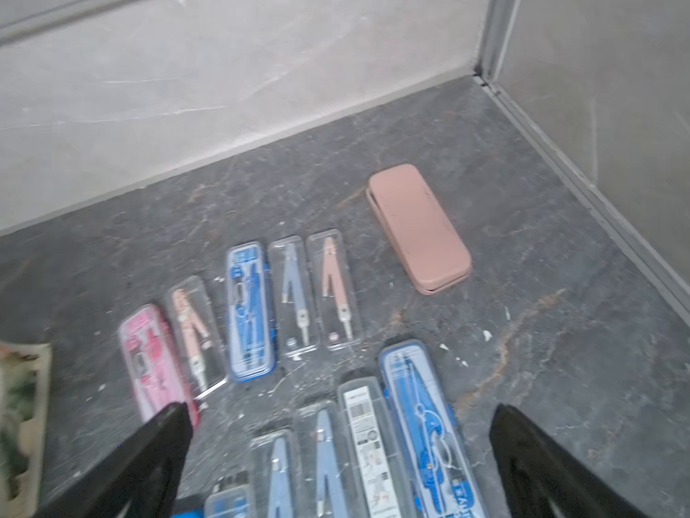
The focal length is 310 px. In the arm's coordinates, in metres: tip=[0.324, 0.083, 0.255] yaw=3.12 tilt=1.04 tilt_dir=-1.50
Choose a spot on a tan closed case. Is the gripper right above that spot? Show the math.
Tan closed case: pixel (420, 227)
Going straight down, the gripper lands at: (388, 443)
Gap right in the picture ≈ 0.052 m
Gap up in the picture ≈ 0.211 m
Picture right, in the arm's axes = (cos(yaw), sin(yaw)) = (cos(3.12), sin(3.12)) = (-1.000, 0.022)
Picture up, in the arm's axes = (-sin(yaw), cos(yaw)) = (-0.022, -1.000)
Move = gap right · picture right + gap up · picture up = 0.052 · (-1.000, 0.022) + 0.211 · (-0.022, -1.000) = (-0.057, -0.210) m
Goal = tip + move = (0.324, 0.083) + (-0.057, -0.210) = (0.267, -0.127) m
Distance to move = √((-0.057)² + (-0.210)²) = 0.218 m
Lined up (within 0.02 m)? 0.218 ≥ 0.02, so no
